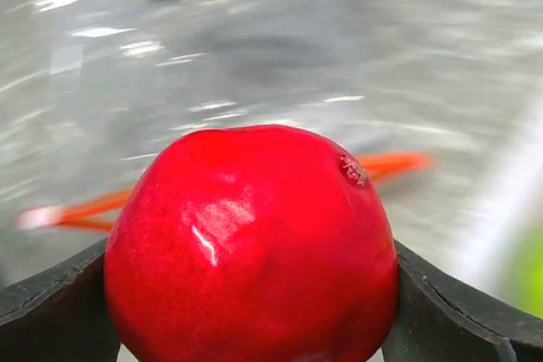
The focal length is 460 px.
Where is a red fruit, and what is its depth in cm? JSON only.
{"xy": [249, 261], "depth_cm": 9.3}
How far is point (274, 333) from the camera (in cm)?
9.6
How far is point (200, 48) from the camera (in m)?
0.399
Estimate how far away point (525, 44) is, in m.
0.348
